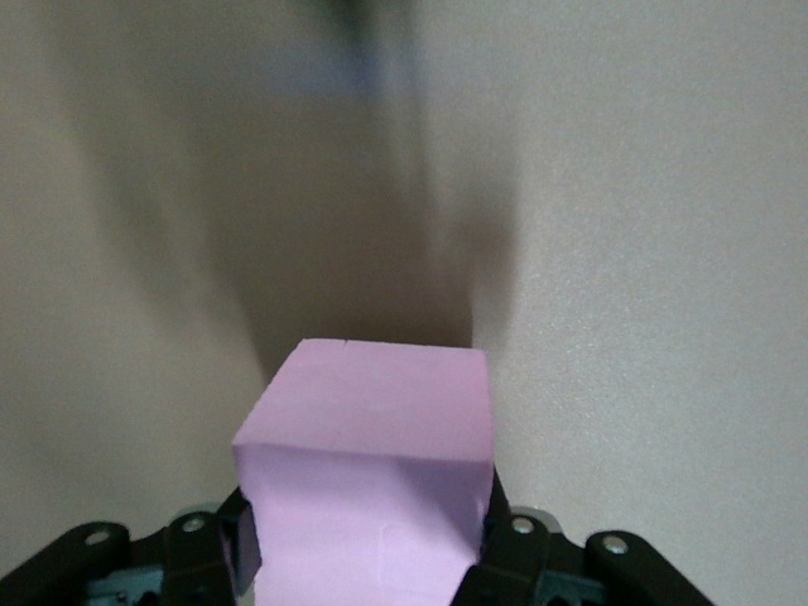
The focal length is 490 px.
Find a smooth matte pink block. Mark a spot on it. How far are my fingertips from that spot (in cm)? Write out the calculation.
Where the fingertips would meet: pixel (377, 493), depth ≈ 16.4 cm
Smooth matte pink block: pixel (362, 447), depth ≈ 11.5 cm
Forward = object depth − fingertip depth = 11.5 − 16.4 = -4.9 cm
Right of the fingertips ≈ 0.0 cm
Down from the fingertips ≈ -2.9 cm
Total distance = √(forward² + right² + down²) = √((-4.9)² + 0.0² + (-2.9)²) = 5.7 cm
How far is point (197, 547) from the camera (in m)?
0.103
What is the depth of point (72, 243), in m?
0.180
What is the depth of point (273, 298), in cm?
18.0
